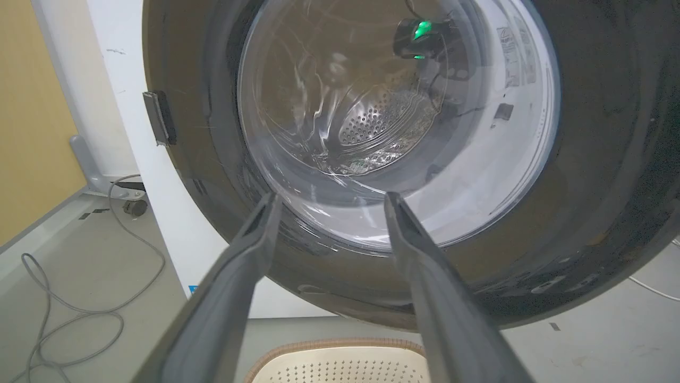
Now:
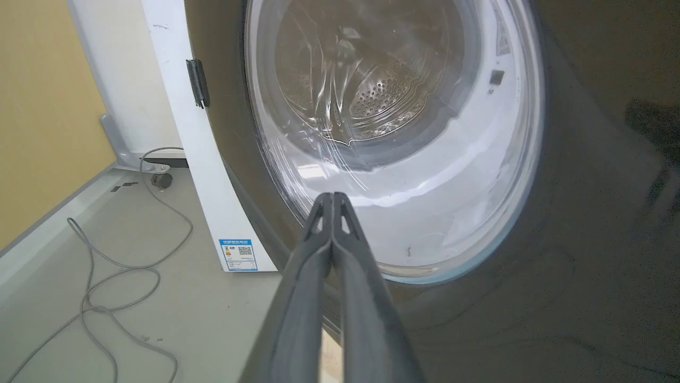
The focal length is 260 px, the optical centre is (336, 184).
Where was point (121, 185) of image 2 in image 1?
[91, 212]
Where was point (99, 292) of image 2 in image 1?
[52, 342]
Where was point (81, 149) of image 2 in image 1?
[46, 174]
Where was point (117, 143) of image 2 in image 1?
[88, 167]
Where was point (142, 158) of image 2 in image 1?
[115, 183]
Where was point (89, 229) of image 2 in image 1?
[49, 264]
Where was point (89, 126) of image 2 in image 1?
[56, 149]
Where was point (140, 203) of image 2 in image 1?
[109, 233]
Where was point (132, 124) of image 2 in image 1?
[105, 147]
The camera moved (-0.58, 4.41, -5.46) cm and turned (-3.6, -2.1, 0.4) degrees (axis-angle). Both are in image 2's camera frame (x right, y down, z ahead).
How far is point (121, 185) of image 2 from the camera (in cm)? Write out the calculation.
Match in image 1: (91, 212)
Lens distortion: too large to triangulate
Estimated depth ~ 95.7 cm
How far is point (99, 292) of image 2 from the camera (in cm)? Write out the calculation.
Match in image 1: (52, 342)
Lens distortion: too large to triangulate
Estimated depth ~ 59.9 cm
